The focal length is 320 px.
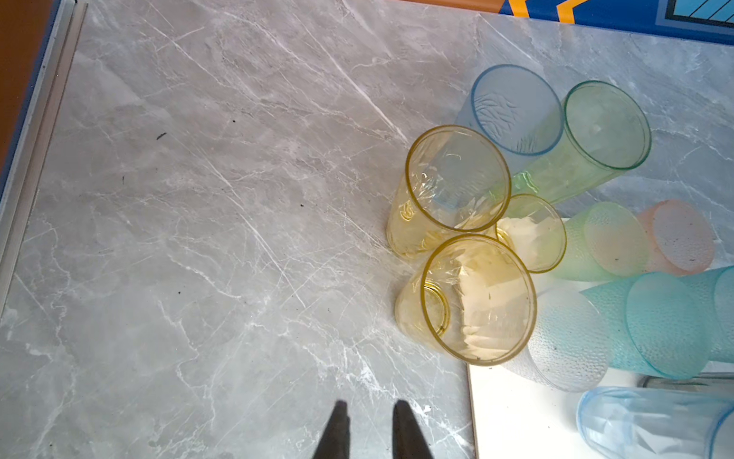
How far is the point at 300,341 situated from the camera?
0.324m

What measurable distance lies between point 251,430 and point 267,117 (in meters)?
0.315

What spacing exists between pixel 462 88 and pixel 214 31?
33.1cm

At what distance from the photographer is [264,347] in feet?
1.044

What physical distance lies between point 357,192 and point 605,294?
26.0cm

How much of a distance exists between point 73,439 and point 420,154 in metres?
0.374

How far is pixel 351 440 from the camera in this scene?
0.304 meters

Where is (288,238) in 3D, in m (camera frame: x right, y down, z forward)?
(-0.086, 0.010, 0.352)

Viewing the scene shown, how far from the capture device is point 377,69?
1.421 feet

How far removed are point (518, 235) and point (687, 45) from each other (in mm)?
498

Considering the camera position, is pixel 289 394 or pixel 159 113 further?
pixel 159 113

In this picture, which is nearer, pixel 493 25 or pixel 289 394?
pixel 289 394

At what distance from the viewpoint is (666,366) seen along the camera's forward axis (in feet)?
0.798

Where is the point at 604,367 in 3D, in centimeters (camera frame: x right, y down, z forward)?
(19.2, 10.4, 25.2)

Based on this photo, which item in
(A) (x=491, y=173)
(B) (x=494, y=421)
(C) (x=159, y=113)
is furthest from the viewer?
(C) (x=159, y=113)

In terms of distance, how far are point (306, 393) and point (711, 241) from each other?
0.439m

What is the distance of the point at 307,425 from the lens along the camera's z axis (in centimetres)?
30.3

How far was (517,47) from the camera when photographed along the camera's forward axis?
0.481m

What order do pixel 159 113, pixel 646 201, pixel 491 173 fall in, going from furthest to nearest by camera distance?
pixel 646 201, pixel 159 113, pixel 491 173

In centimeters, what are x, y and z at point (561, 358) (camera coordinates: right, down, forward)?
(15.6, 9.7, 25.1)

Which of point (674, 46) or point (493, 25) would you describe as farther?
point (674, 46)

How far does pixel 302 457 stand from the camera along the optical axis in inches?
11.61

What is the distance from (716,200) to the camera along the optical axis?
1.472 ft
